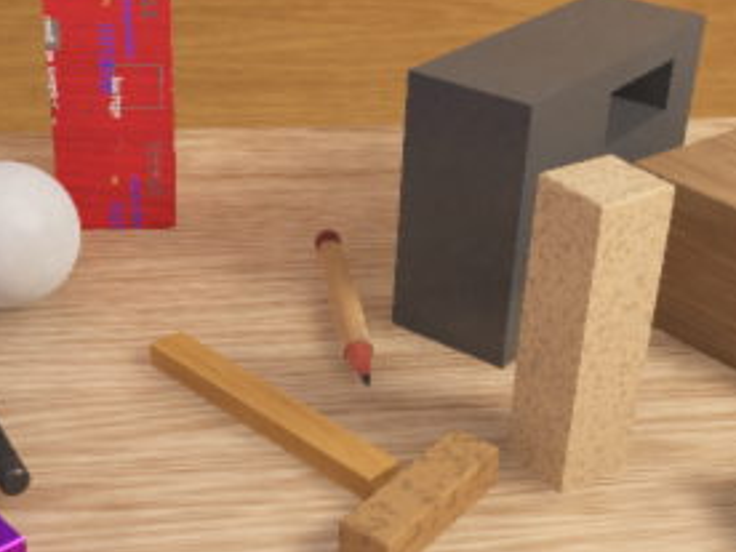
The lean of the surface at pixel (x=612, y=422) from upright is 0 deg.
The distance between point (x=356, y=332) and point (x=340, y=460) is 7 centimetres.
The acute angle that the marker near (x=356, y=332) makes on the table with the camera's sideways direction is 81 deg.
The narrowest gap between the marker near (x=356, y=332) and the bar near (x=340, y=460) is 3 centimetres.
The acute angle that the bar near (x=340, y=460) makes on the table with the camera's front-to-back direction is 48 deg.
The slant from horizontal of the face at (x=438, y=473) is 1 deg.
